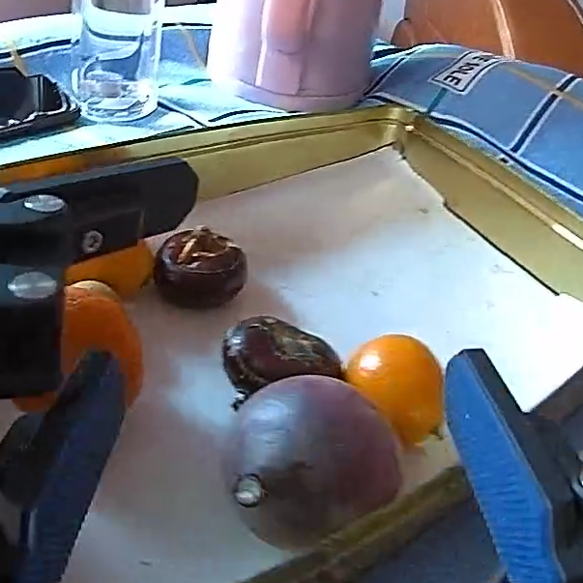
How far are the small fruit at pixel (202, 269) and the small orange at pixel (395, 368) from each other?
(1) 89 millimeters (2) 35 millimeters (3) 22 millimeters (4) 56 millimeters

1

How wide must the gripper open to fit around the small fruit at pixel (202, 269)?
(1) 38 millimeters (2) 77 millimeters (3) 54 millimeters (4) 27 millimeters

1

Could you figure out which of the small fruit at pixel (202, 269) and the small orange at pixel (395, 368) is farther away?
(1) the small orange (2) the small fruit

2

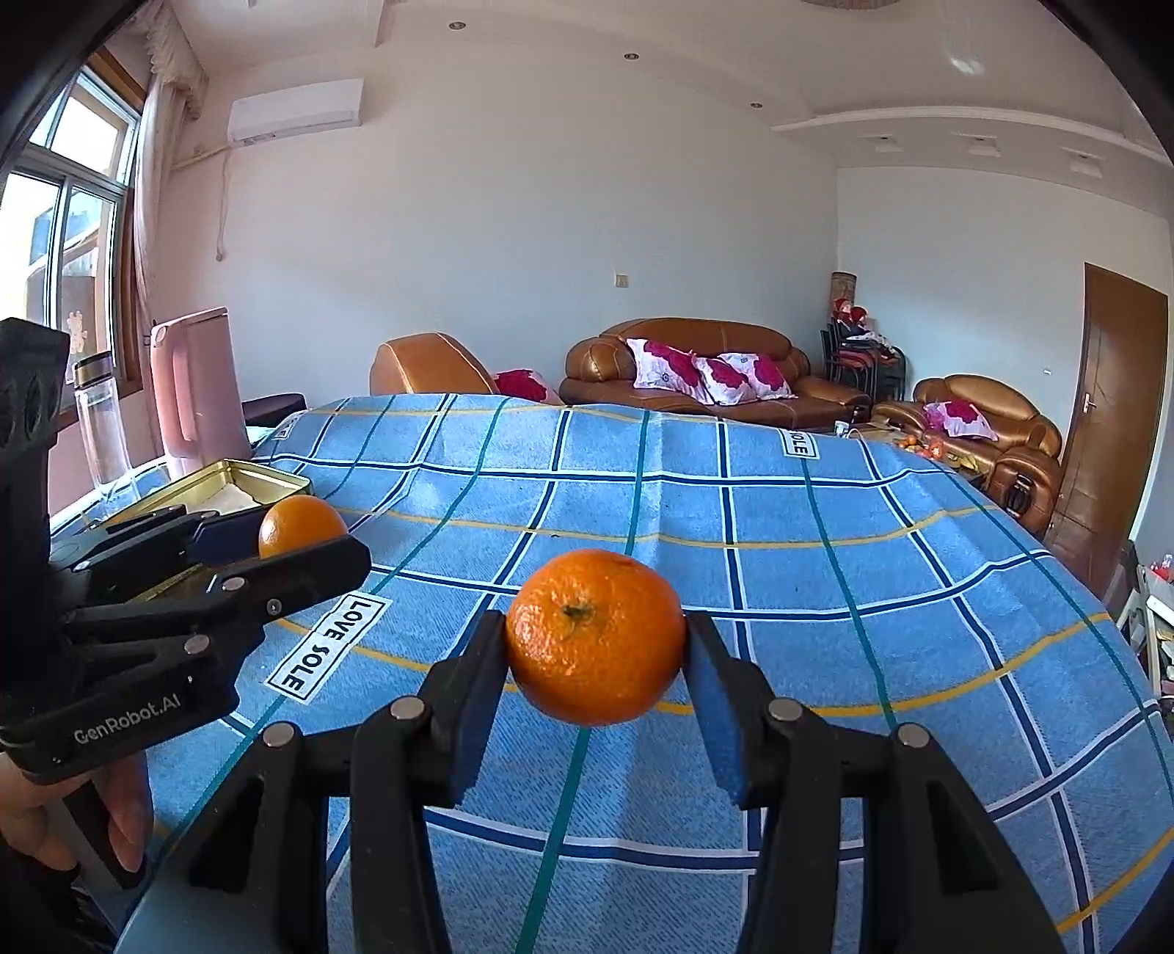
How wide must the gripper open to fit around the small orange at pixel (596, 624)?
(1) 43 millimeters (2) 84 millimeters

1

